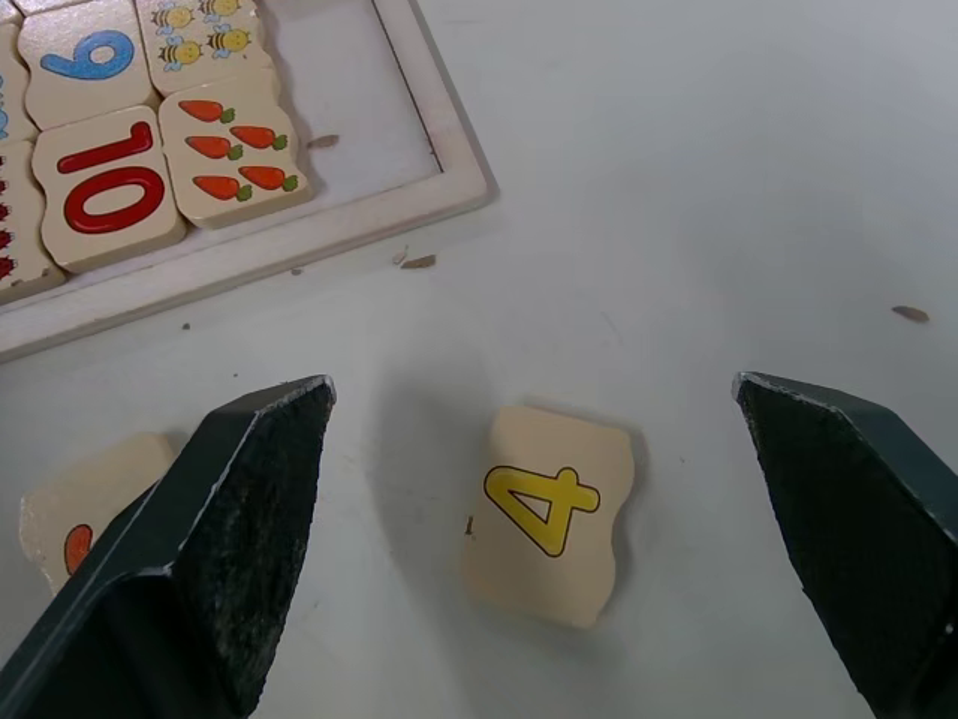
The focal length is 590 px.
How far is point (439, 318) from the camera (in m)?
0.12
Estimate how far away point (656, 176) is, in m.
0.14
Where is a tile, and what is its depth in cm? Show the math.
Location: (101, 165)
Edges: (48, 206), (166, 174)
Size in the image = sqrt((166 - 48)^2 + (206 - 174)^2) = 122 px
True size: about 2.6 cm
Depth = focal length * true size / size in the image = 590 * 2.6 / 122 = 12.6 cm
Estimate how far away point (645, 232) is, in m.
0.13
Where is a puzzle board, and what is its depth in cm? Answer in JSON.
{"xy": [404, 168], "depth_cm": 13.6}
